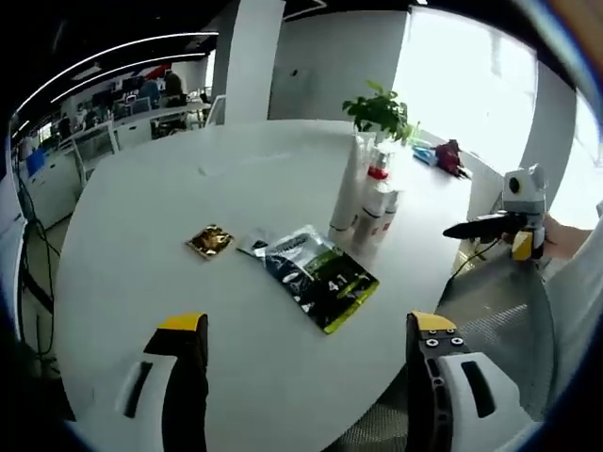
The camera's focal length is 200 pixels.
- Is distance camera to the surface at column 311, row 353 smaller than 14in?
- yes
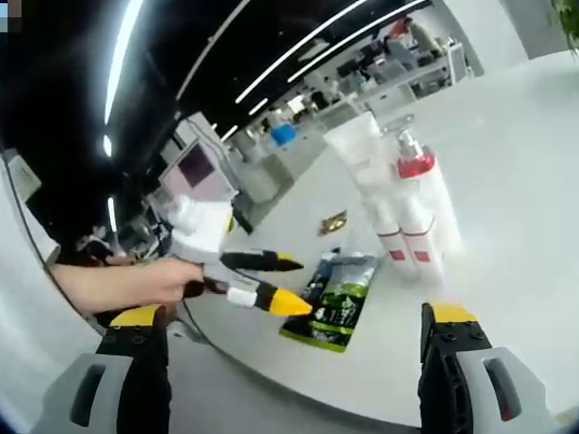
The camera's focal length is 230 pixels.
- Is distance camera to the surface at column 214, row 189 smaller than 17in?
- no
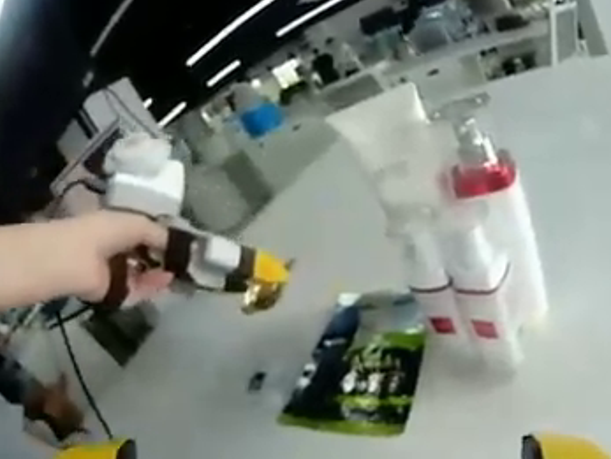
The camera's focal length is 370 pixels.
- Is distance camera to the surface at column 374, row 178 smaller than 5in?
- no
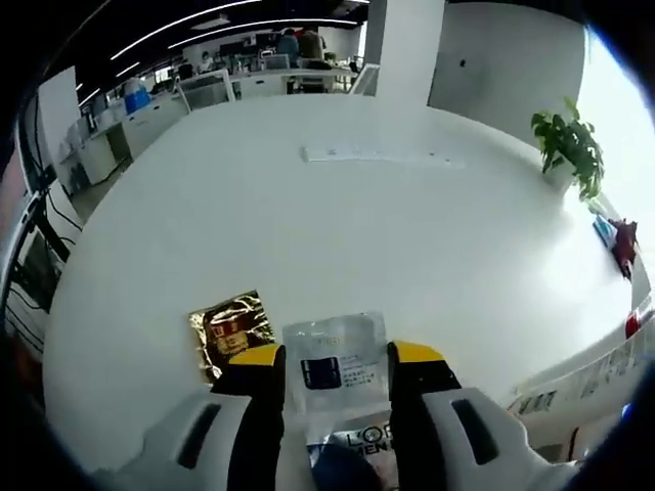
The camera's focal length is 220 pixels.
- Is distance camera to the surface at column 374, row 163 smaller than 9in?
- no
